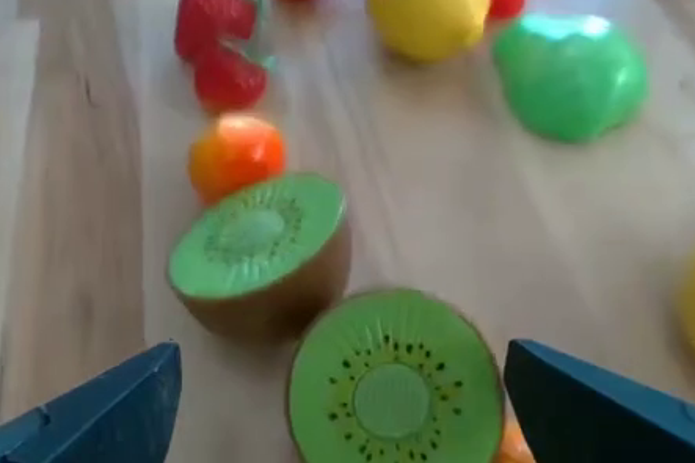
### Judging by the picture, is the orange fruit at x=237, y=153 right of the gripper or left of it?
left

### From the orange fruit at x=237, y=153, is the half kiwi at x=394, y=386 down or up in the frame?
down

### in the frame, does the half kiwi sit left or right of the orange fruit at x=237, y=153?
right

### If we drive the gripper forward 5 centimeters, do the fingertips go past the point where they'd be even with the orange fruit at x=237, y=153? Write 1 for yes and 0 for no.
0

